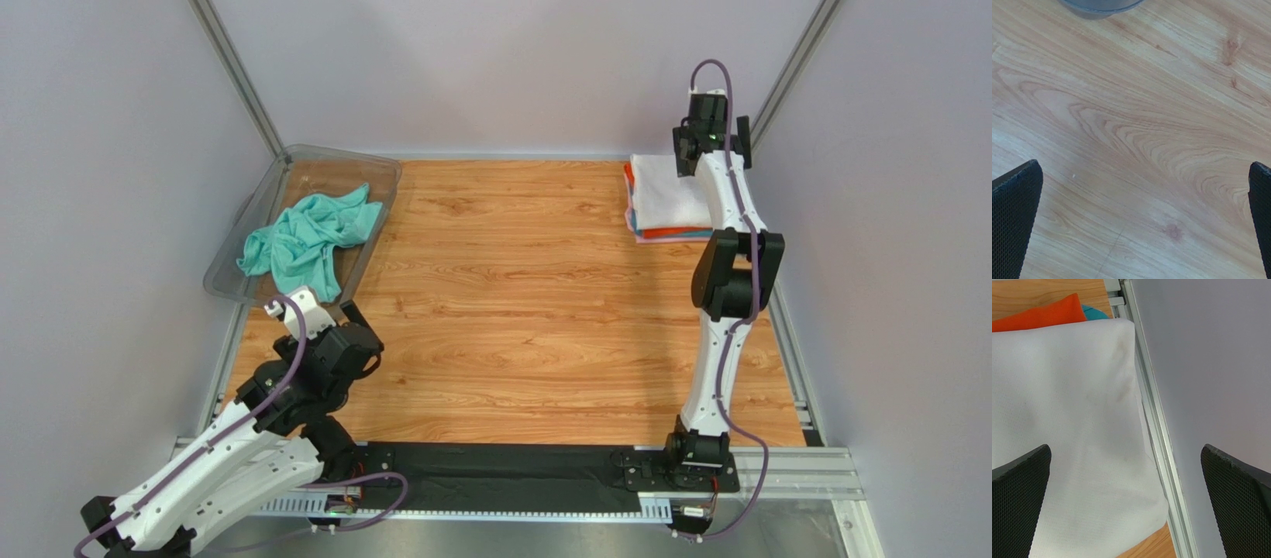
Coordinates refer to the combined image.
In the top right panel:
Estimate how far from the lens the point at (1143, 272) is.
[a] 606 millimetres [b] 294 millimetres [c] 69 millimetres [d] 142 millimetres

b

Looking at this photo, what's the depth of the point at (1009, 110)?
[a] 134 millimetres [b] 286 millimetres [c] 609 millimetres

b

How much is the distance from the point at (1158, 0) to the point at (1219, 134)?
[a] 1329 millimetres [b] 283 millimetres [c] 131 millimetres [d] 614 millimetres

c

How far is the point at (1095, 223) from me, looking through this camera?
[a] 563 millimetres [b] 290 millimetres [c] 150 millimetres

b

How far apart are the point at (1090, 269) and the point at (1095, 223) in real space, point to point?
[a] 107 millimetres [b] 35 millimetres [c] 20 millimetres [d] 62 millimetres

b

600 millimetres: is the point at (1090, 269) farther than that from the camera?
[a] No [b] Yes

a

